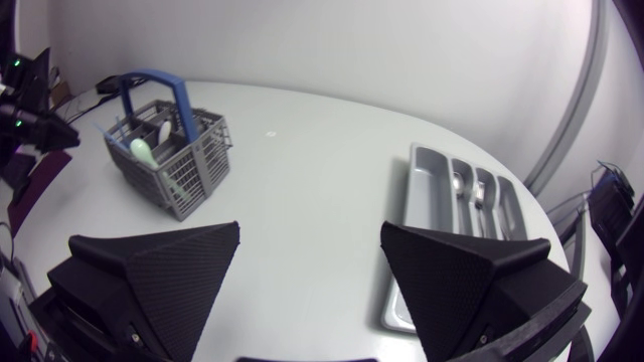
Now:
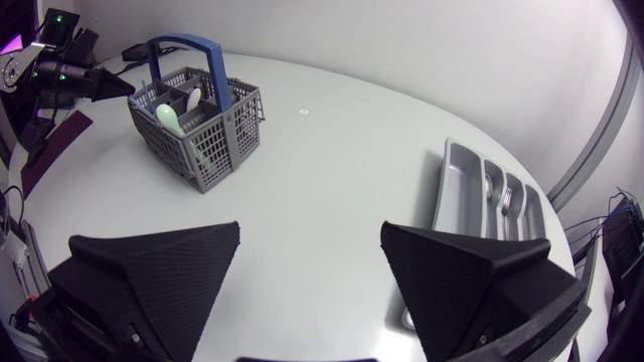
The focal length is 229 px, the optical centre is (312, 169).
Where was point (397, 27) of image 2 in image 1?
[356, 41]
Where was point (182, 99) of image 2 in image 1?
[154, 132]
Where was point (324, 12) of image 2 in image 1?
[284, 34]
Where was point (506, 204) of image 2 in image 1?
[480, 198]
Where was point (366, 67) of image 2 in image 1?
[329, 84]
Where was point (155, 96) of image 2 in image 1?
[129, 130]
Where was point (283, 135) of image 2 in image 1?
[252, 158]
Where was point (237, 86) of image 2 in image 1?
[205, 116]
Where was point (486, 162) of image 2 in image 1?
[453, 160]
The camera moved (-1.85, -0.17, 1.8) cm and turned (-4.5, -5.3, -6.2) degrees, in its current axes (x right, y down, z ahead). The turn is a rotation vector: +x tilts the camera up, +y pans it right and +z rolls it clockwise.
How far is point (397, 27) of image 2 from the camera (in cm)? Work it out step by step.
Match in image 1: (356, 41)
Lens distortion: too large to triangulate
Estimated depth ≈ 52.0 cm
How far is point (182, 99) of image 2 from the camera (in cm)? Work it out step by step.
Match in image 1: (154, 132)
Lens distortion: too large to triangulate
Estimated depth ≈ 31.8 cm
